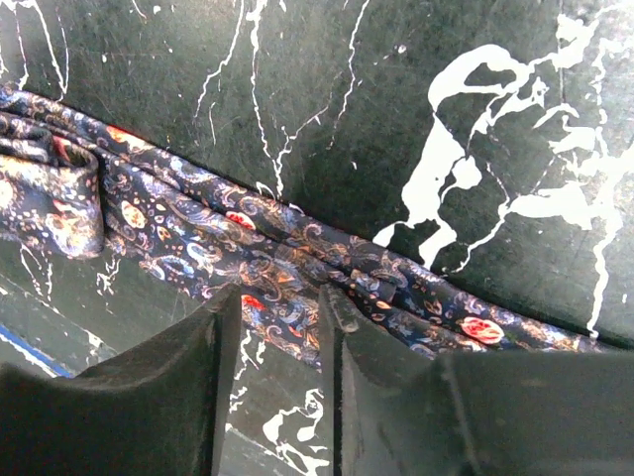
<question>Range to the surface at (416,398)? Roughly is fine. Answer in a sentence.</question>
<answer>Judging by eye, the surface at (416,398) is 44 millimeters from the camera.</answer>
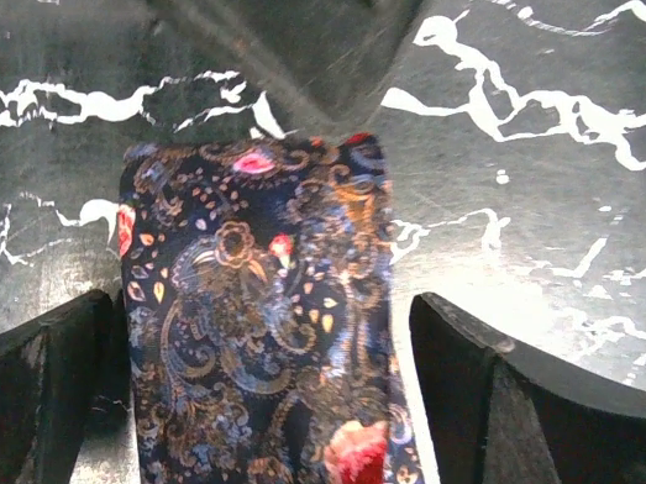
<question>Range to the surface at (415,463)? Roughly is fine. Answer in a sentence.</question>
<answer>Judging by eye, the surface at (415,463) is 172 millimeters from the camera.</answer>
